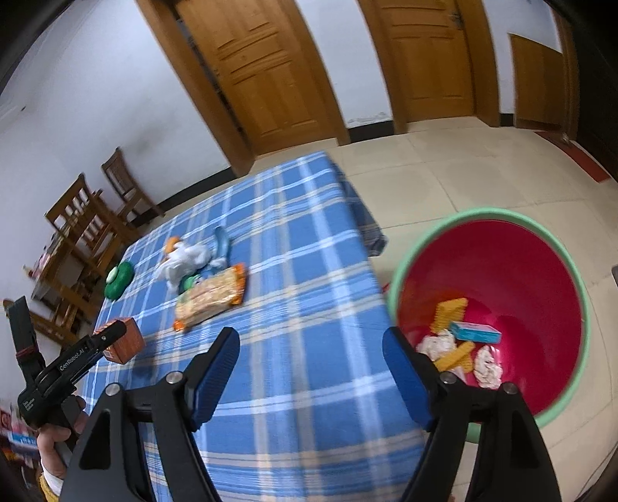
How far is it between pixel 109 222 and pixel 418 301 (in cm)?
181.7

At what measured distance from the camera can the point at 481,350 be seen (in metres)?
0.307

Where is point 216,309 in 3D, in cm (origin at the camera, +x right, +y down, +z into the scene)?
(-9.9, 4.4, 23.8)

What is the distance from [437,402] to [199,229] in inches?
16.34

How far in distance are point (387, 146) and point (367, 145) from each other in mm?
159

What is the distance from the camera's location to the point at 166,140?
1.537m

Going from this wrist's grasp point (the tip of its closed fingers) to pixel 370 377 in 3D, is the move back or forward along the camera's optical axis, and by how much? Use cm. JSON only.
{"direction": "forward", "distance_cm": 2.6}

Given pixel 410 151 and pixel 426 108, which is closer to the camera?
pixel 410 151

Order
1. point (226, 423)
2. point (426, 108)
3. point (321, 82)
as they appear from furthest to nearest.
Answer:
1. point (426, 108)
2. point (321, 82)
3. point (226, 423)

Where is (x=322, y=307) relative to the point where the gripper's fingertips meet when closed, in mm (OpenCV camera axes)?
(10, -2, 78)

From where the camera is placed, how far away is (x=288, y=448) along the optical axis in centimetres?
13.8

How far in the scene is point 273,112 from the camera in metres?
1.661

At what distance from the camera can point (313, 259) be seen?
0.804ft

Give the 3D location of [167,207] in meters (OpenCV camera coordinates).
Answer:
(-1.505, -0.646, 2.126)

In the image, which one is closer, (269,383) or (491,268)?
(269,383)

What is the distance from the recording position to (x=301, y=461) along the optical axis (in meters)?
0.129

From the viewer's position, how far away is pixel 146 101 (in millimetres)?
1212

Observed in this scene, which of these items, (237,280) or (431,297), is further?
(431,297)

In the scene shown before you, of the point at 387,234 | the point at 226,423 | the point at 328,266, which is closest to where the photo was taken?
the point at 226,423

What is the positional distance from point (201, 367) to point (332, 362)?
116 mm

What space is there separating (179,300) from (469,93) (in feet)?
7.826

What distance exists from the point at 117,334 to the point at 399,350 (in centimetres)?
27.0

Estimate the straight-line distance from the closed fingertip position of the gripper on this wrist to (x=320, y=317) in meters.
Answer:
0.072

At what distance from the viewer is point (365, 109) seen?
1377mm

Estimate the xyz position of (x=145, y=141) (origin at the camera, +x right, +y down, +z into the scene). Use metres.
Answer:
(-1.461, -1.127, 1.506)

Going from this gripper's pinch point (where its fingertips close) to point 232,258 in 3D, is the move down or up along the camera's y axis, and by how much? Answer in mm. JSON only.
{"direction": "up", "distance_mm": 49}

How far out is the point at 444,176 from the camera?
1067 mm
